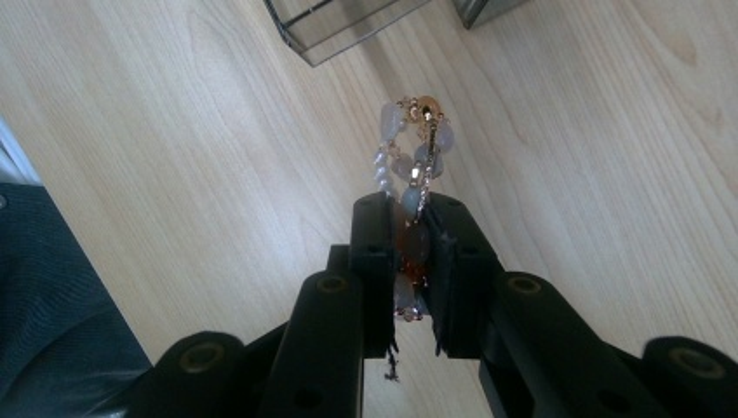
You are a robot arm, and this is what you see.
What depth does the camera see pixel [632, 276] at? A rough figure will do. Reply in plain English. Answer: Pixel [632, 276] is at a depth of 21 cm.
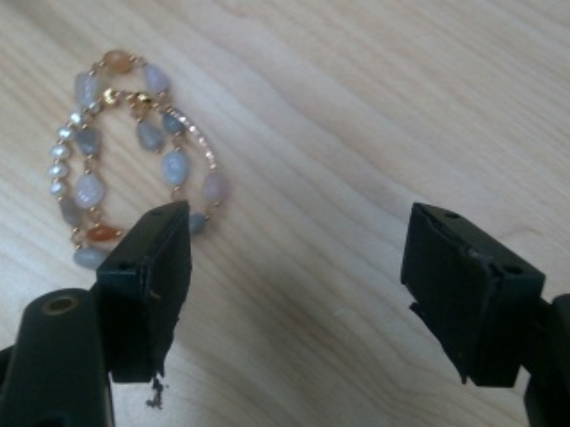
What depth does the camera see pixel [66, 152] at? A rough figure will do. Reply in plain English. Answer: Pixel [66, 152] is at a depth of 13 cm.
